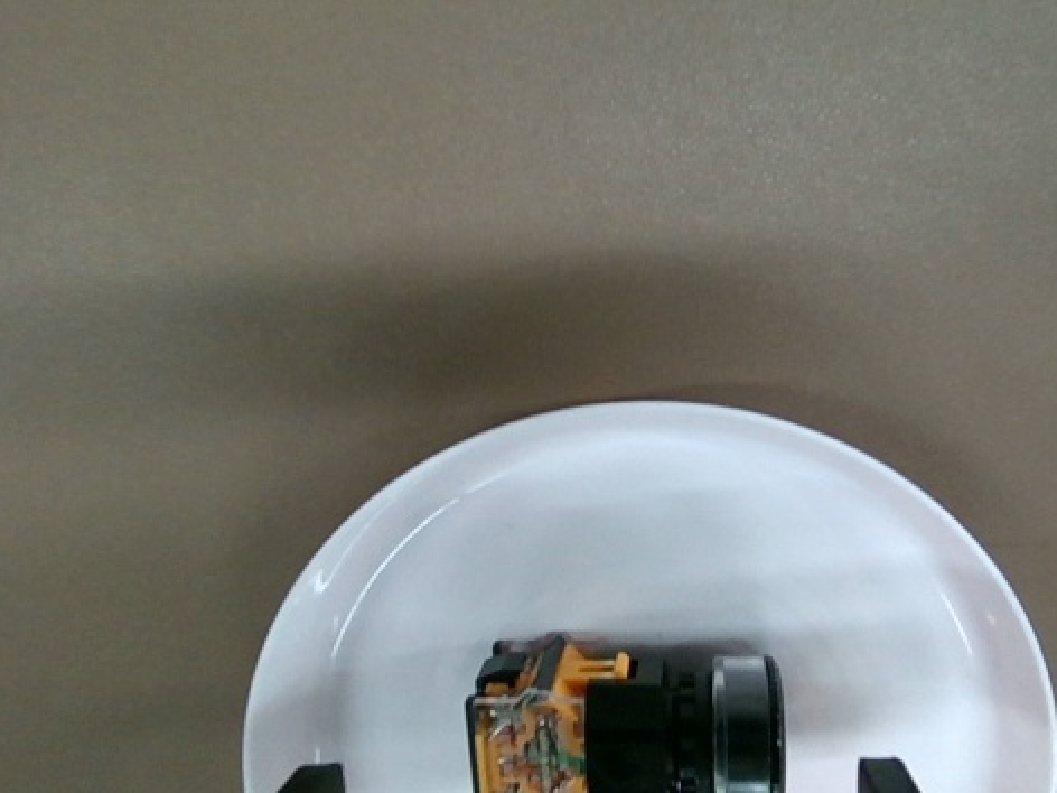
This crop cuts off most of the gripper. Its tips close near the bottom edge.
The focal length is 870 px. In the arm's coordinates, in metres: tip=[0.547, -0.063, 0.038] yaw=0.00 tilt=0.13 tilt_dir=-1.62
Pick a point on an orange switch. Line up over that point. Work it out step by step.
Orange switch: at (621, 744)
Spot straight below the gripper: (606, 725)
Offset right in the picture ~ 0.003 m
Offset up in the picture ~ -0.004 m
Picture right, in the arm's axes = (cos(yaw), sin(yaw)) = (cos(0.00), sin(0.00)) = (1.000, 0.000)
Picture up, in the arm's axes = (-sin(yaw), cos(yaw)) = (0.000, 1.000)
Move = offset right * picture right + offset up * picture up = 0.003 * (1.000, 0.000) + (-0.004) * (0.000, 1.000) = (0.003, -0.004) m
Target = tip + move = (0.547, -0.063) + (0.003, -0.004) = (0.550, -0.067) m
Length of the move = sqrt(0.003**2 + (-0.004)**2) = 0.005 m
Lined up before moving (within 0.02 m)? 0.005 < 0.02, so yes
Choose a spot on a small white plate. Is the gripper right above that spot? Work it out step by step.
Small white plate: at (610, 516)
Spot straight below the gripper: (606, 725)
Offset right in the picture ~ 0.001 m
Offset up in the picture ~ 0.038 m
Picture right, in the arm's axes = (cos(yaw), sin(yaw)) = (cos(0.00), sin(0.00)) = (1.000, 0.000)
Picture up, in the arm's axes = (-sin(yaw), cos(yaw)) = (0.000, 1.000)
Move = offset right * picture right + offset up * picture up = 0.001 * (1.000, 0.000) + 0.038 * (0.000, 1.000) = (0.001, 0.038) m
Target = tip + move = (0.547, -0.063) + (0.001, 0.038) = (0.548, -0.025) m
Length of the move = sqrt(0.001**2 + 0.038**2) = 0.038 m
Lined up (within 0.02 m)? 0.038 >= 0.02, so no
